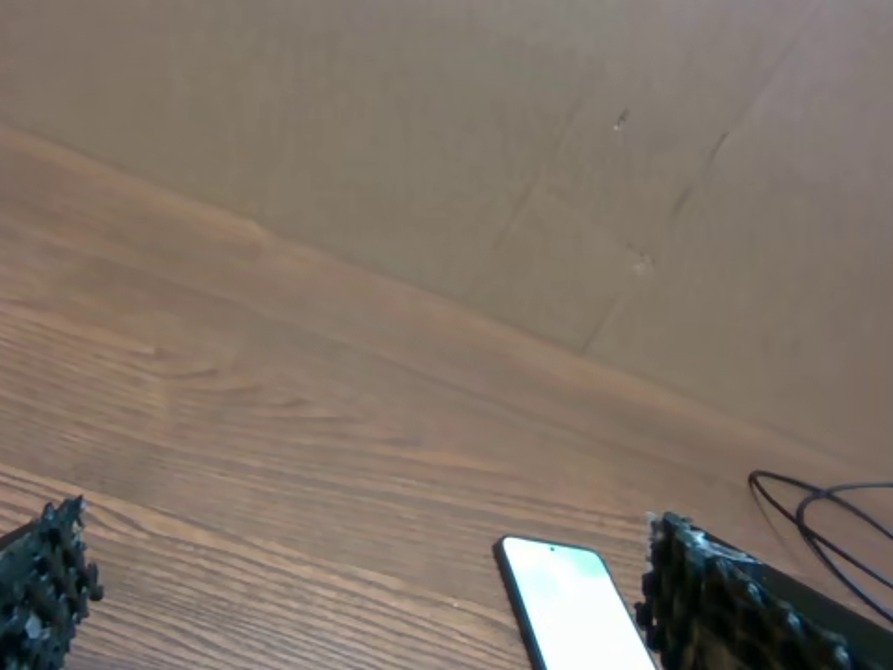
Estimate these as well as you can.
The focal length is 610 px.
the phone in-plane gripper correction - Right by 11.2 cm and down by 21.3 cm.
tool tip to the phone along axis - 14.9 cm.
